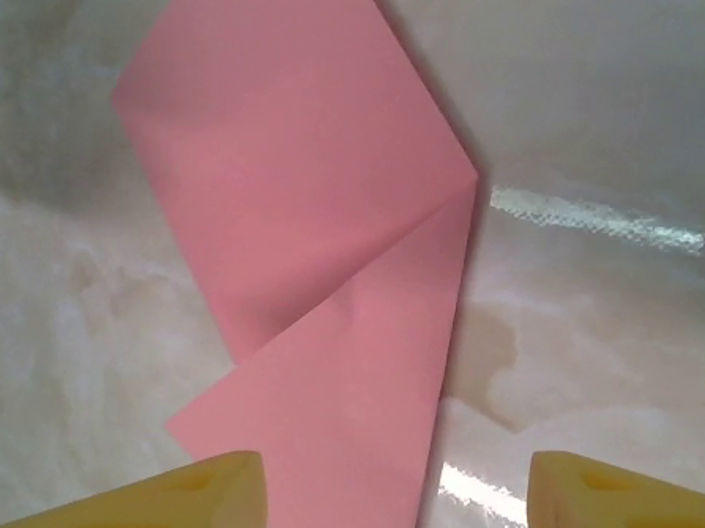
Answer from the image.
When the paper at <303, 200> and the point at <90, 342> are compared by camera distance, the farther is the point at <90, 342>.
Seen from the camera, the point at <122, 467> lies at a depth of 23.0cm.
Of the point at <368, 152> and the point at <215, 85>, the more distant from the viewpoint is the point at <215, 85>.
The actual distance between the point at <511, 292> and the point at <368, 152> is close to 5.1cm.
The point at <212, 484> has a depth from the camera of 8.0cm.
